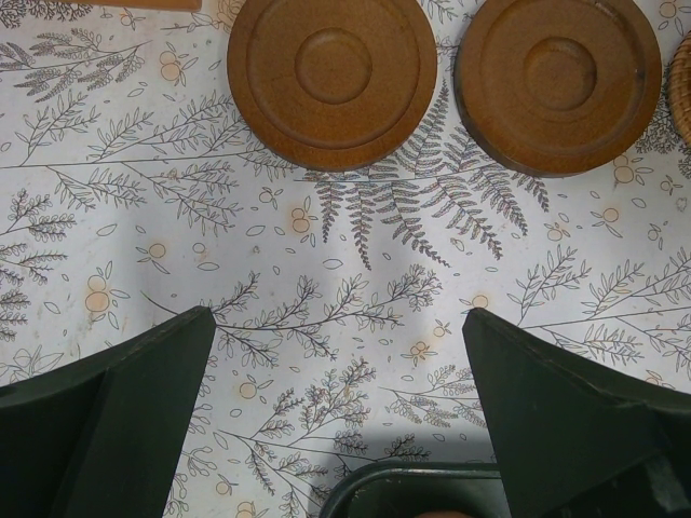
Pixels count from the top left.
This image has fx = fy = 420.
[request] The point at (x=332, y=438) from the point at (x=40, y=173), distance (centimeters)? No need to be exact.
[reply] The direct distance between the point at (x=332, y=438) and the point at (x=40, y=173) works out to 21 cm.
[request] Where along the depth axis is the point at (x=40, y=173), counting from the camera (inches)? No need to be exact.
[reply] The range from the camera to the point at (x=40, y=173) is 9 in.
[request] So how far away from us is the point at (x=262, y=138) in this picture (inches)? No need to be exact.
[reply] Relative to the camera, the point at (x=262, y=138) sits at a depth of 9 in.
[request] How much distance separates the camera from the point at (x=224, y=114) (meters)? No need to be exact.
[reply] From the viewpoint of this photo, the point at (x=224, y=114) is 0.23 m away.
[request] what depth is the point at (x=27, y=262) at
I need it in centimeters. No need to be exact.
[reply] The point at (x=27, y=262) sits 22 cm from the camera.
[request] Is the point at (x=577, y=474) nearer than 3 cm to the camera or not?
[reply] Nope.
